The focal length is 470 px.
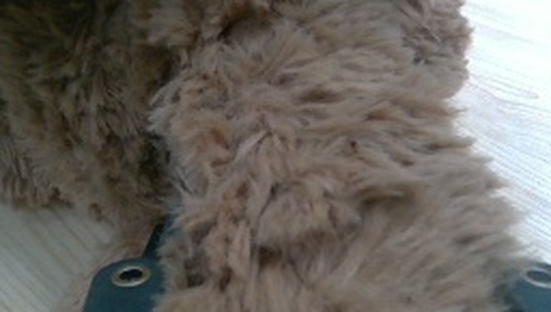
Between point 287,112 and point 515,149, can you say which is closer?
point 287,112

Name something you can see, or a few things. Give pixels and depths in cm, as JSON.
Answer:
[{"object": "brown plush toy", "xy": [328, 237], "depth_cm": 7.1}]

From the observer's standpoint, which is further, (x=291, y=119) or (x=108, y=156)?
(x=108, y=156)

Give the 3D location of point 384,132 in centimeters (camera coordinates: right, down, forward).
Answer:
(1.8, -0.4, 7.9)

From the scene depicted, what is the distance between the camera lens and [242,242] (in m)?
0.070

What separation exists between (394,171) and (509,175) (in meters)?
0.153

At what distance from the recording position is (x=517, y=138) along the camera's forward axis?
22.3cm

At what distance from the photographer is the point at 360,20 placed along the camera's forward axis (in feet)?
0.293

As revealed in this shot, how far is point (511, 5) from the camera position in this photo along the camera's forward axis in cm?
33.1

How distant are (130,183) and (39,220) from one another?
100 mm

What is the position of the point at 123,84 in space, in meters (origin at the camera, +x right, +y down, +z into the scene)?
(-0.032, -0.015, 0.098)

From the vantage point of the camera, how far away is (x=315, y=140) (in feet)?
0.255

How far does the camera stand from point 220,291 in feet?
0.223

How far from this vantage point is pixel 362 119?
80mm

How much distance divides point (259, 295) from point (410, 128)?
3.8 cm

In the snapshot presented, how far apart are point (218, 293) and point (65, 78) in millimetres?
67

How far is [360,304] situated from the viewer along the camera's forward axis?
6.6 cm

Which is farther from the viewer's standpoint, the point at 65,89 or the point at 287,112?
the point at 65,89
